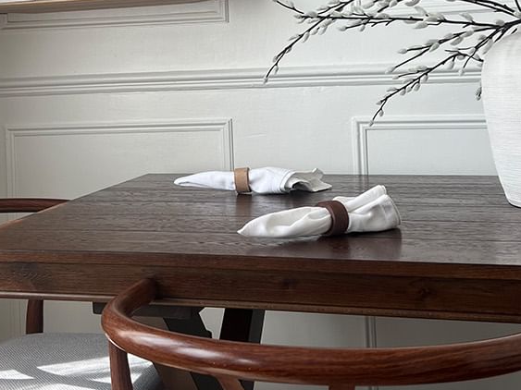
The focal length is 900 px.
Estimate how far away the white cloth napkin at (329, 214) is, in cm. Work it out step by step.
Edges: (238, 232), (396, 208)
Real size: about 25.6 cm
Apparent size = sqrt((396 - 238)^2 + (232 - 208)^2) = 160 px
Depth = focal length * real size / apparent size = 900 * 25.6 / 160 = 144.0 cm
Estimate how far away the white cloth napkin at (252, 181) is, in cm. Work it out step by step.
Edges: (174, 182), (326, 182)
Real size: about 31.0 cm
Apparent size = 326 - 174 = 152 px
Depth = focal length * real size / apparent size = 900 * 31.0 / 152 = 183.6 cm
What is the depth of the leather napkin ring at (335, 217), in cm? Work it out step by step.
Edges: (330, 200), (340, 237)
Real size: about 6.3 cm
Apparent size = sqrt((340 - 330)^2 + (237 - 200)^2) = 38 px
Depth = focal length * real size / apparent size = 900 * 6.3 / 38 = 149.2 cm
